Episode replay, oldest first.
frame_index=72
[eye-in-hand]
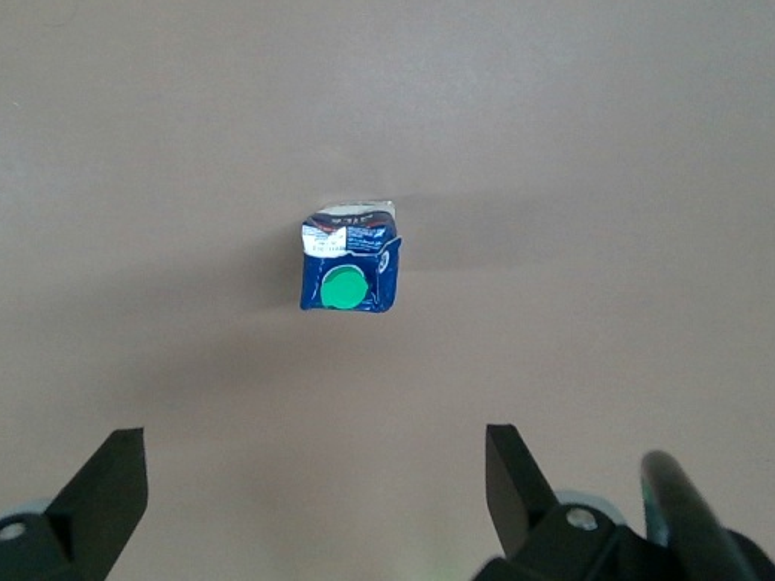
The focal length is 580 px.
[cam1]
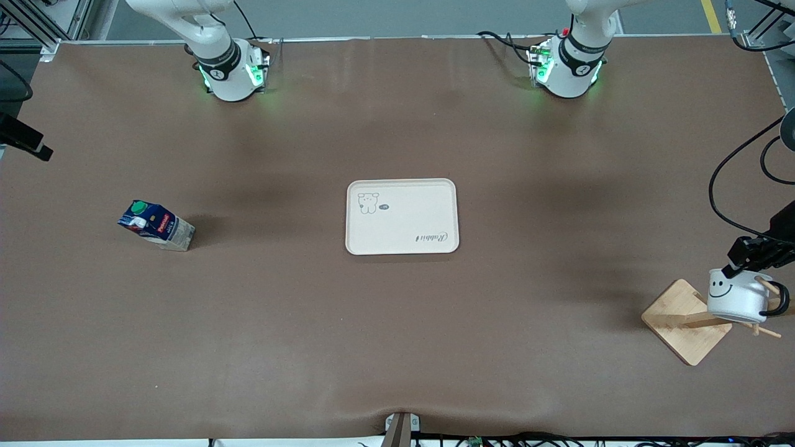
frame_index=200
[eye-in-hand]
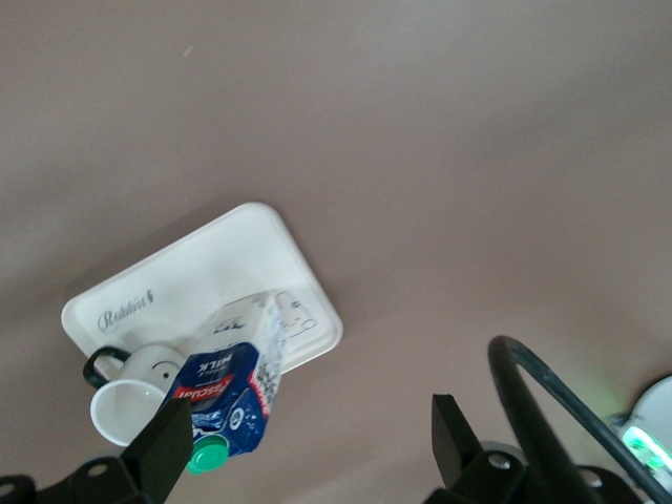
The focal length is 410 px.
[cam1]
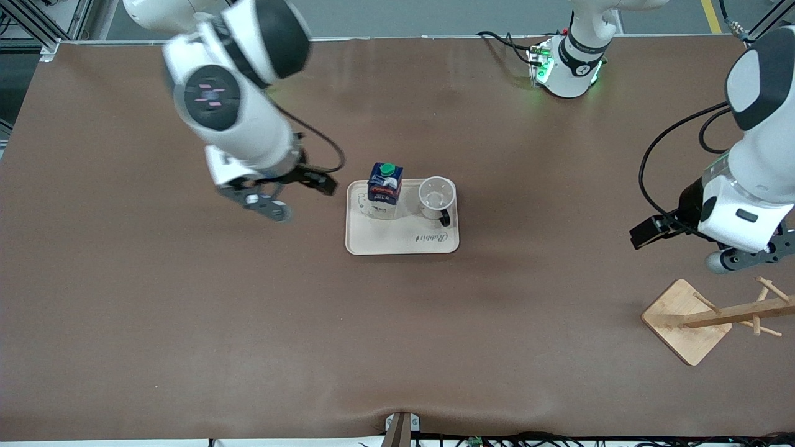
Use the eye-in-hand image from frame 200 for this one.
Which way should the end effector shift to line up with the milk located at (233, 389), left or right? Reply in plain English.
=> Relative to my fingers, the milk located at (233, 389) is on my left.
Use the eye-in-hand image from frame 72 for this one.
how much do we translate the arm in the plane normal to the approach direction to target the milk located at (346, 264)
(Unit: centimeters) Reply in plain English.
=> For the TCP to aim directly at the milk located at (346, 264), the required in-plane correction is 0.8 centimeters right and 0.1 centimeters up.
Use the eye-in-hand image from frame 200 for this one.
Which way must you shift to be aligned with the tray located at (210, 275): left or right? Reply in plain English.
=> To center on the tray located at (210, 275), the arm must translate left.
